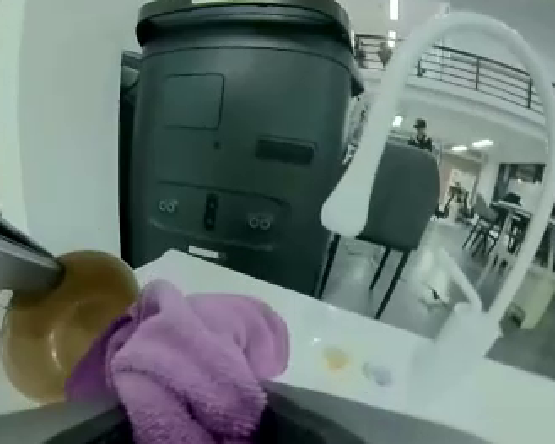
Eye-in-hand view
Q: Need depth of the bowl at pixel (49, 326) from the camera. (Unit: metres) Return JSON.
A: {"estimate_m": 0.132}
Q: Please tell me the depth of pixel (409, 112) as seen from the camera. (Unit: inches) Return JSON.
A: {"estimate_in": 171.8}
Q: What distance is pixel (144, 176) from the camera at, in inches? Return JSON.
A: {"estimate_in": 22.3}
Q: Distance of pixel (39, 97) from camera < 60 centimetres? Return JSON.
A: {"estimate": true}
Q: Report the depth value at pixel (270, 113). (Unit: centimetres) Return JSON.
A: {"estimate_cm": 51.3}
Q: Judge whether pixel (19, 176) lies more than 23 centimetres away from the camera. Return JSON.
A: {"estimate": true}
